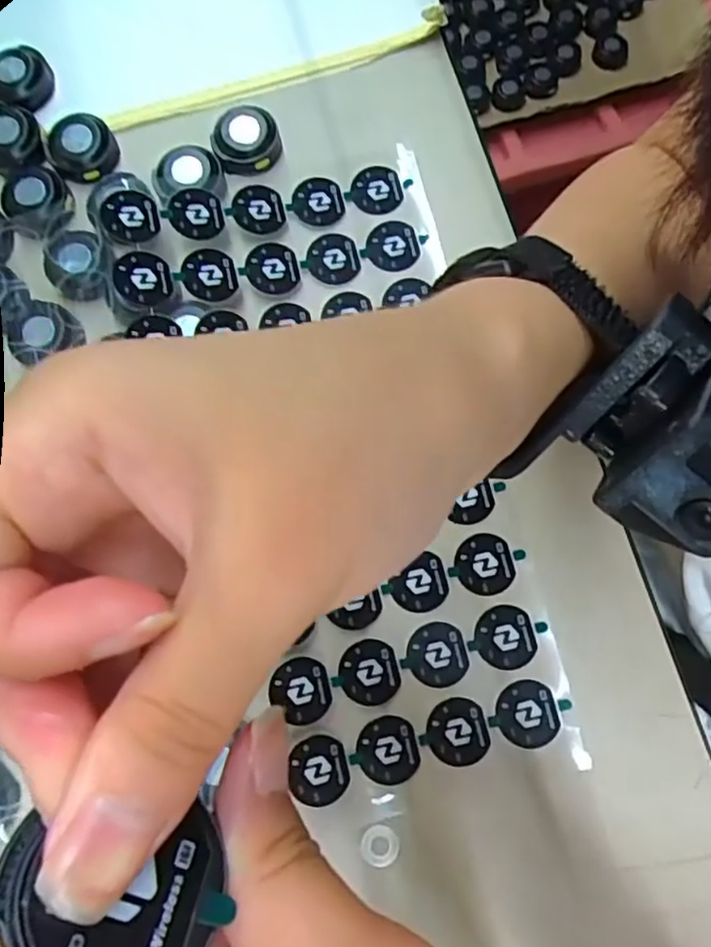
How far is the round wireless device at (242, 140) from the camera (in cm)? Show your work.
Edge pixels: (210, 141), (281, 141)
Real size ≈ 3.2 cm
Size in pixels = 281 - 210 = 71 px
Focal length ≈ 640 px
Depth = focal length · real size / size in pixels = 640 · 3.2 / 71 = 28.8 cm
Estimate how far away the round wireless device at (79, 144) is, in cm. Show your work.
Edge pixels: (47, 148), (119, 148)
Real size ≈ 3.3 cm
Size in pixels = 119 - 47 = 72 px
Depth = focal length · real size / size in pixels = 640 · 3.3 / 72 = 29.3 cm
